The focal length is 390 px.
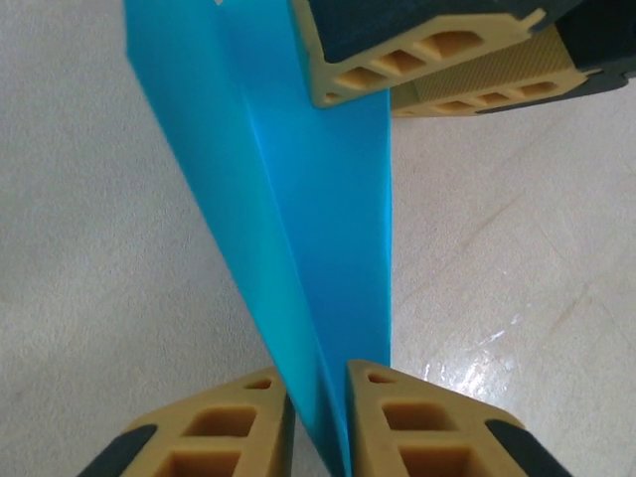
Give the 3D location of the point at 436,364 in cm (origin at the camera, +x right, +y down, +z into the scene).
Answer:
(4.1, 4.3, 12.9)

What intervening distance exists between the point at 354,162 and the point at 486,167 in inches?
2.84

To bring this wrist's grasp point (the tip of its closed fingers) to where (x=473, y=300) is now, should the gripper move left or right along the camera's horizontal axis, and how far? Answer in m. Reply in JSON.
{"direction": "right", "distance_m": 0.056}

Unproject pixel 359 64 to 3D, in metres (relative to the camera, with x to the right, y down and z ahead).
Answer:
(0.009, -0.033, 0.075)

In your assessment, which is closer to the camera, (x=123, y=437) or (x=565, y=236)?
(x=123, y=437)

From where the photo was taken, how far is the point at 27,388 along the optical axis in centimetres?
10.6

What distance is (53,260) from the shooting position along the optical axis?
0.115m

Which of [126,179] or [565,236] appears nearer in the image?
[126,179]

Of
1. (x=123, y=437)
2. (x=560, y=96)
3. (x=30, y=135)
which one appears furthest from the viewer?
(x=30, y=135)

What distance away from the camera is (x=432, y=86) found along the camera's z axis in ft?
0.364

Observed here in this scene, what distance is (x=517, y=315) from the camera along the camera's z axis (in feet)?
0.458

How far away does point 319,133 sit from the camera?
110 mm

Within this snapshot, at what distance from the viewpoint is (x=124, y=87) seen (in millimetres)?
134

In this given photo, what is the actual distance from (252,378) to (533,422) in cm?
10.6

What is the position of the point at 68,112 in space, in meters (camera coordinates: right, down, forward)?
(-0.082, -0.041, 0.128)

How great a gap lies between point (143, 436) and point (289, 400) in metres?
0.027

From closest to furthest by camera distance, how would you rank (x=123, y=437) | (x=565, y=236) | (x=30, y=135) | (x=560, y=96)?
(x=123, y=437) < (x=560, y=96) < (x=30, y=135) < (x=565, y=236)

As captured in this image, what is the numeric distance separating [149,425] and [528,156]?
0.163 metres

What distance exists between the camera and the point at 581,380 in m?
0.138

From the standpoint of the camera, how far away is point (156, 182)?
0.418 ft

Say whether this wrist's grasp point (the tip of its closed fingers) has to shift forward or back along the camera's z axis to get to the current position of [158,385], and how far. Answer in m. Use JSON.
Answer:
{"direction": "forward", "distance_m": 0.018}

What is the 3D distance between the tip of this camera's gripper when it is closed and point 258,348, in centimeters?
3.2

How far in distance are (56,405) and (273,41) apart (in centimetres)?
11.4

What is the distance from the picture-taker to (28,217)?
117mm

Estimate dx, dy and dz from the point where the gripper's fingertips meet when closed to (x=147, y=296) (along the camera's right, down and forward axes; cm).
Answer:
(-5.2, -1.6, 2.4)

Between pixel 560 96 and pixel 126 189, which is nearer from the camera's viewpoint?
pixel 560 96

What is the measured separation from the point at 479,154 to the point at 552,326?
71 millimetres
